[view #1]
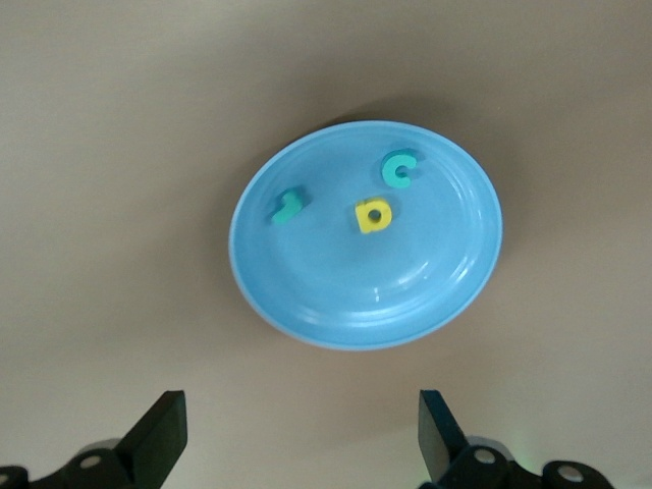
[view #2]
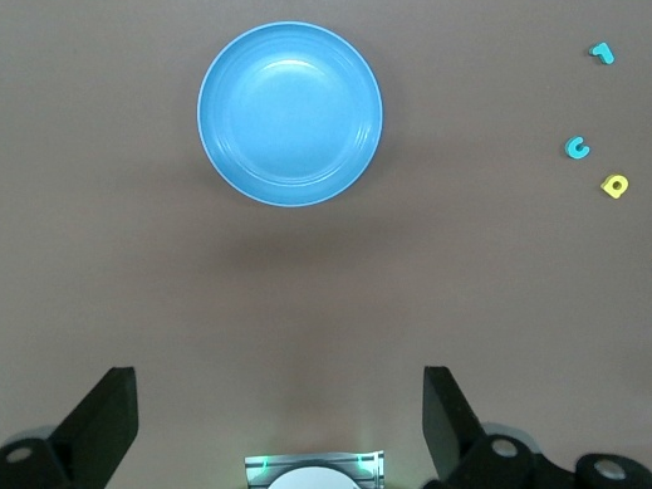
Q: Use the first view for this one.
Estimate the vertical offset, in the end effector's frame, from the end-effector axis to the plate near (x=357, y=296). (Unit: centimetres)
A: 1 centimeter up.
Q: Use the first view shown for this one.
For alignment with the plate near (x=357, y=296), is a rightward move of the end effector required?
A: Yes.
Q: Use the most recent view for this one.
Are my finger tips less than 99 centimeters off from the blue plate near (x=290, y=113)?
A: Yes.
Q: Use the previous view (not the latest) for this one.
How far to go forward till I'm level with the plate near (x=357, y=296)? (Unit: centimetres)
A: 16 centimeters.
